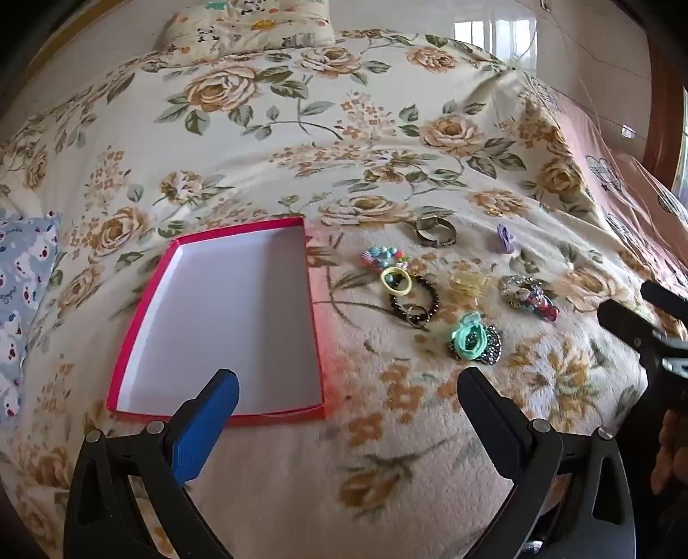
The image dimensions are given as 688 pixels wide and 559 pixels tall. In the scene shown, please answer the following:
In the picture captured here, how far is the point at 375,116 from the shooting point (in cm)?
57.2

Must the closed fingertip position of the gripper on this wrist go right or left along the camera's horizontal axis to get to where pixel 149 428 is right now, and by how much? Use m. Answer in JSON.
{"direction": "left", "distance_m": 0.064}

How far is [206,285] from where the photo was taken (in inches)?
13.11

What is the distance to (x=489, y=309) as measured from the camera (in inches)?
10.92

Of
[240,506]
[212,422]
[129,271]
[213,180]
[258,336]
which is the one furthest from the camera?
[213,180]

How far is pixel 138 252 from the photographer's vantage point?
1.392 feet

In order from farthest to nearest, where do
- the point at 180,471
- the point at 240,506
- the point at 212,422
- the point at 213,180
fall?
the point at 213,180 > the point at 240,506 > the point at 212,422 > the point at 180,471

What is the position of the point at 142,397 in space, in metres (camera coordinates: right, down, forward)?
(-0.223, 0.113, 0.211)

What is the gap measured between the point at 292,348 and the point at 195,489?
0.173 m

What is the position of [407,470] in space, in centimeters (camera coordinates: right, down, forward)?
(4.6, 13.6, 16.9)

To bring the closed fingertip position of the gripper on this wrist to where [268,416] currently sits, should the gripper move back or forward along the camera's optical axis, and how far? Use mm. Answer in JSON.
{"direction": "forward", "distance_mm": 60}

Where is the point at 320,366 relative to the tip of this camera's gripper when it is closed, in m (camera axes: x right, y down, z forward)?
(-0.024, 0.029, 0.097)

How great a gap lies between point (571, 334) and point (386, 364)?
0.759ft

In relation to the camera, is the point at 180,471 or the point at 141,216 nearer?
the point at 180,471

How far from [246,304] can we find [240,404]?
0.125 m

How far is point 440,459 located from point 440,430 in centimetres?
2.6

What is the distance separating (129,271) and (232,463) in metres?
0.418

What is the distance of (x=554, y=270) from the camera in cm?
31.3

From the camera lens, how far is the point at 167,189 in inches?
18.65

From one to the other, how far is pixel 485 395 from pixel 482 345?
6.62 inches

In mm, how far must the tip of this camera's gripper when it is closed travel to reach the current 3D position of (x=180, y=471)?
93

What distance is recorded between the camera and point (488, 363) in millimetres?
227

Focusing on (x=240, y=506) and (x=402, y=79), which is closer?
(x=240, y=506)

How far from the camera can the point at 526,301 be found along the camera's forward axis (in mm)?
276

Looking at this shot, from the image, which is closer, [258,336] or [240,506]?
[240,506]

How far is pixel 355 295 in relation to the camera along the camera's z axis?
31.2 cm

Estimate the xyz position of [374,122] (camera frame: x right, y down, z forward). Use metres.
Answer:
(0.068, -0.433, 0.578)
